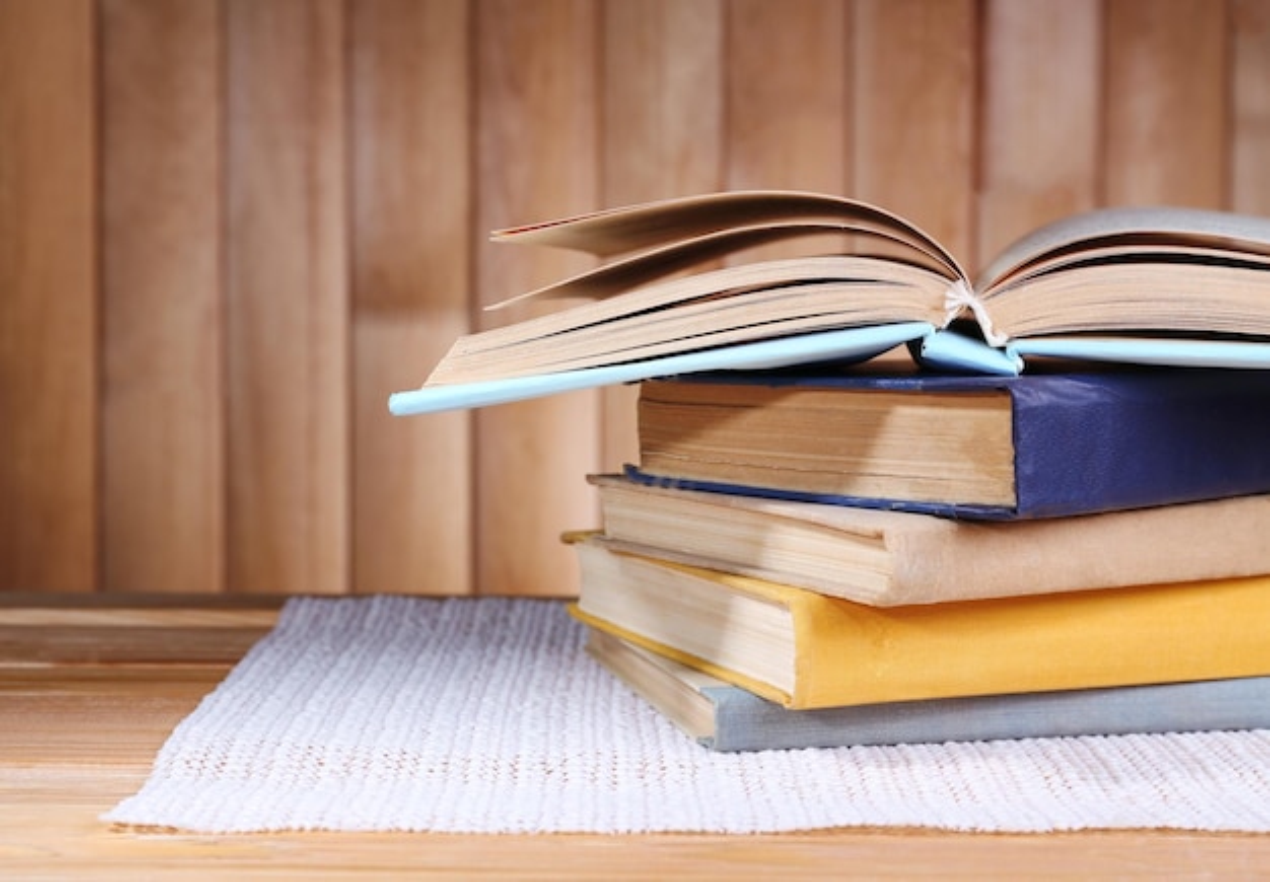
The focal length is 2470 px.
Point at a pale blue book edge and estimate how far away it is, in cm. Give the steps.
Pixel: (664, 368)
Endpoints: (388, 404), (932, 331)
Apparent size = sqrt((932 - 388)^2 + (404 - 331)^2) = 549 px
Physical size ≈ 13.5 cm
Depth = focal length * physical size / apparent size = 2470 * 13.5 / 549 = 60.7 cm
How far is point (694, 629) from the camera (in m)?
0.656
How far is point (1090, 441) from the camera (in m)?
0.608
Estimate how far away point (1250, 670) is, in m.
0.652
